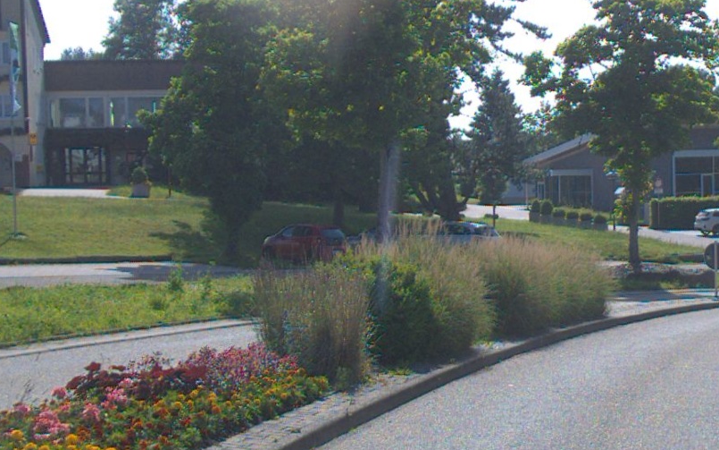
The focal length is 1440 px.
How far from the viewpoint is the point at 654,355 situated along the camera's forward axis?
17.7m

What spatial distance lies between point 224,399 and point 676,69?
34.7 meters

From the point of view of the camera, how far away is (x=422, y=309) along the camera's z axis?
48.6 ft

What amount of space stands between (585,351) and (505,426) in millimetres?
7292

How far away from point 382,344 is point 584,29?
97.1 feet

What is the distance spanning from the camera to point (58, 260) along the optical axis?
1985 inches

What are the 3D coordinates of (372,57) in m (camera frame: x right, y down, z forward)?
(0.27, -3.22, 29.38)

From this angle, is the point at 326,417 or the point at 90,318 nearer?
the point at 326,417

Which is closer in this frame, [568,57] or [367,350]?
[367,350]

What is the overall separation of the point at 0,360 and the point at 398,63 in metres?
14.8

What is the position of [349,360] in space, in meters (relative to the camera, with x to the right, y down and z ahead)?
(-0.08, 1.13, 12.85)

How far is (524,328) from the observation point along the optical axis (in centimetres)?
1910

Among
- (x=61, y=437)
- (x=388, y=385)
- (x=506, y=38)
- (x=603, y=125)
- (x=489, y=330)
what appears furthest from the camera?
(x=506, y=38)

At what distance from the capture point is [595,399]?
43.0ft

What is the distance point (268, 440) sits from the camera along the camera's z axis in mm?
9837

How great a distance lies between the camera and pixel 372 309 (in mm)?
14601

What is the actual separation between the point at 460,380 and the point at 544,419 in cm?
292

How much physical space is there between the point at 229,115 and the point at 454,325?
122ft

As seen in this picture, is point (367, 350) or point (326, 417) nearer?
point (326, 417)

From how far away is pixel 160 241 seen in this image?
55935 millimetres

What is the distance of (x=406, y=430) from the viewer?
36.4 ft

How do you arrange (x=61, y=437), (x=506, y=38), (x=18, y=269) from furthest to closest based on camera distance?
(x=506, y=38) → (x=18, y=269) → (x=61, y=437)

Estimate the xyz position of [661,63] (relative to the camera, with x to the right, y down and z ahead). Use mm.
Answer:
(9127, -4699, 43097)
